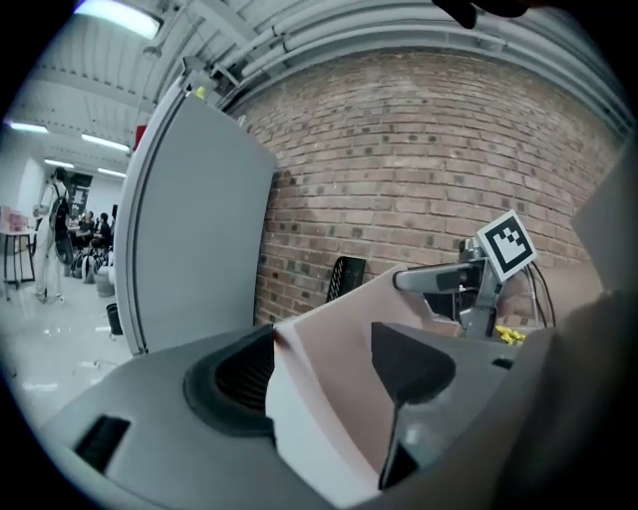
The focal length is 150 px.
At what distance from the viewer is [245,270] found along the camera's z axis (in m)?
0.626

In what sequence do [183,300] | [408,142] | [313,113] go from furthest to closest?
[313,113], [408,142], [183,300]

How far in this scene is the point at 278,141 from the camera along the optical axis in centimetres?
76.4

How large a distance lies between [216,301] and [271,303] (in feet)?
0.912

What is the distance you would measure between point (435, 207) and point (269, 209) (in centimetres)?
74.2

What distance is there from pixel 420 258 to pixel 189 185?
0.789 meters

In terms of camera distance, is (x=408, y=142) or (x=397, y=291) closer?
(x=397, y=291)

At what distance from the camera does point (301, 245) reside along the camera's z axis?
0.661 m

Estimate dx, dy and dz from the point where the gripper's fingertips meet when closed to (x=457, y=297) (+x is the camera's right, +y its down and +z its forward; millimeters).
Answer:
(204, 17, 73)

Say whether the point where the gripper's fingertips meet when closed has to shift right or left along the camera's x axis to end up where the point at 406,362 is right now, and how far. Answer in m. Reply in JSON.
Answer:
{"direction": "right", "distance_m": 0.032}

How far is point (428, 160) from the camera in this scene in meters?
0.442

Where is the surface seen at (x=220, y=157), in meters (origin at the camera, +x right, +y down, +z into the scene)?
(-0.358, -0.340, 0.427)

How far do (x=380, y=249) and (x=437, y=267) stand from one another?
1.235ft

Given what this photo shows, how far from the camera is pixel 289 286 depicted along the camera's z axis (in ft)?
2.236

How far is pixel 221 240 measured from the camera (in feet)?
1.652

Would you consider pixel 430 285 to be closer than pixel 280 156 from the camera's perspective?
Yes

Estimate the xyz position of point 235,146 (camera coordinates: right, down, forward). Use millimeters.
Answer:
(-327, -408, 463)

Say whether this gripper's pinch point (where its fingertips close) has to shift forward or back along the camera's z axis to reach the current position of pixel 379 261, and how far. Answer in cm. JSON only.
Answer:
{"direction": "forward", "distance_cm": 40.9}

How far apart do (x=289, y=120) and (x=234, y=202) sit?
26.73 inches

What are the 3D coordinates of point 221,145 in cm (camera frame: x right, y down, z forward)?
(-35.5, -38.4, 41.4)

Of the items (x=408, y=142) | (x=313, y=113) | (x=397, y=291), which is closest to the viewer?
(x=397, y=291)

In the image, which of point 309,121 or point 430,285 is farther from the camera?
point 309,121

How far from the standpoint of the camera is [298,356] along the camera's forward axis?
8.3 cm

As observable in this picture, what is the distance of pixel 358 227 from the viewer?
556mm

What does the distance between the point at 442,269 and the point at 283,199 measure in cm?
71.9

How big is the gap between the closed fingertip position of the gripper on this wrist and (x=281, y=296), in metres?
0.642

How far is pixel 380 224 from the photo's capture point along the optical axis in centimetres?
52.0
